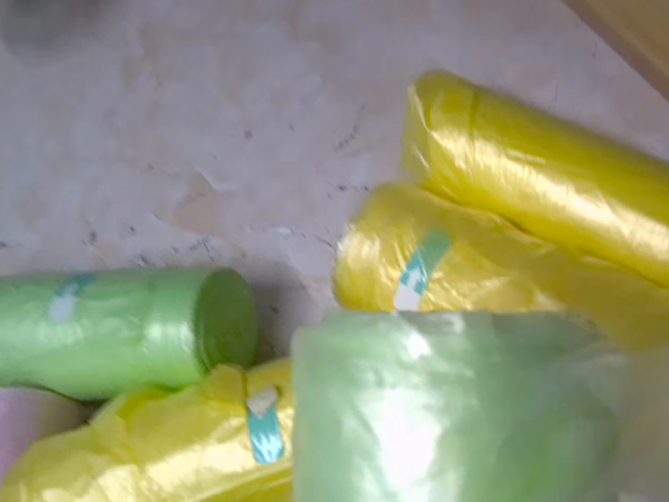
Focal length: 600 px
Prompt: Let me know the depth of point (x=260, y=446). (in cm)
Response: It's roughly 19.0cm from the lens.

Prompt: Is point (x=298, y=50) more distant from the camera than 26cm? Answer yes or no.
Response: yes

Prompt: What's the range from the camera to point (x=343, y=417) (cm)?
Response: Its depth is about 7.2cm.

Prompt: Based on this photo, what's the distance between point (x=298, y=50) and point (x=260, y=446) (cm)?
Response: Around 22.4cm, point to point.

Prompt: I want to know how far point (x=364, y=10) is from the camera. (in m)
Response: It's 0.351m away.

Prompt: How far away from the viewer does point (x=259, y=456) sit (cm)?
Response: 19.0cm.

